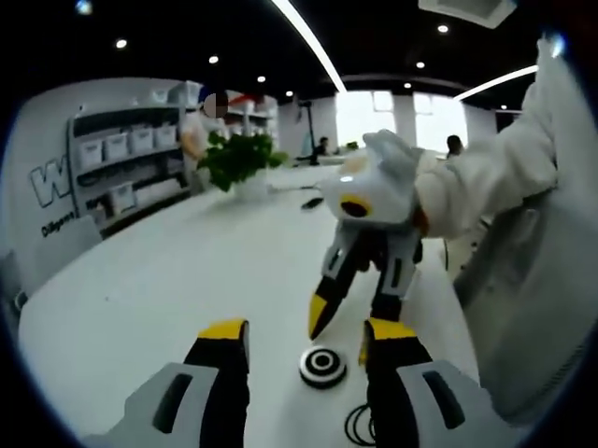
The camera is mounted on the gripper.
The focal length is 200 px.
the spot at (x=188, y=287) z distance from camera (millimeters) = 291
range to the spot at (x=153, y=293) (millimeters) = 268
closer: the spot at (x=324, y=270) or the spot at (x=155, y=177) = spot at (x=324, y=270)
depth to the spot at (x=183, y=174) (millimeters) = 2416
